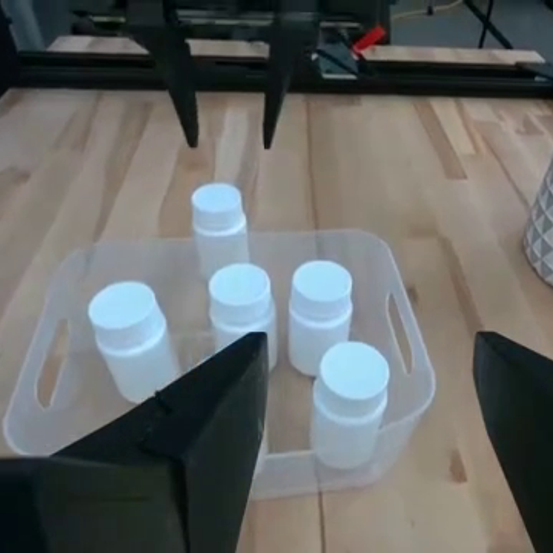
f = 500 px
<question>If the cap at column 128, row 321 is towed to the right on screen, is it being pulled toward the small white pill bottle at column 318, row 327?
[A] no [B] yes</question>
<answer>[B] yes</answer>
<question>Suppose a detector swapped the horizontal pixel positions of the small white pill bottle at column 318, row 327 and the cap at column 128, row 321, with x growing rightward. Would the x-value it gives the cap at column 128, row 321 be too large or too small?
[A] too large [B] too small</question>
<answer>[A] too large</answer>
